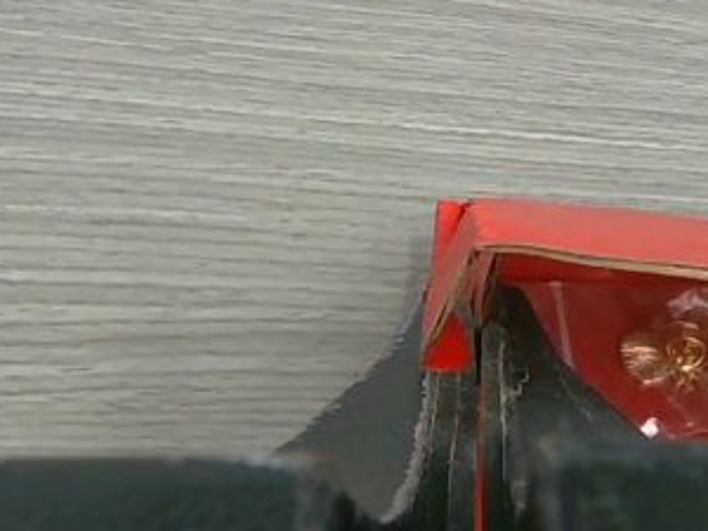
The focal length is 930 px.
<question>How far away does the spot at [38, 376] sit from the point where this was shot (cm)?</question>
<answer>18.6 centimeters.</answer>
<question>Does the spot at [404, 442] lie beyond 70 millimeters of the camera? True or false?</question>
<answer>True.</answer>
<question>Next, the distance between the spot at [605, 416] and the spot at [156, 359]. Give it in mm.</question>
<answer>117 millimeters.</answer>
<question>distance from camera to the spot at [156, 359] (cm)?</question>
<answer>19.0 centimeters.</answer>
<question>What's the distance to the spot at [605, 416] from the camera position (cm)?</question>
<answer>9.1 centimeters.</answer>
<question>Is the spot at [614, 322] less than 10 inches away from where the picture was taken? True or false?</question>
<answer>True.</answer>
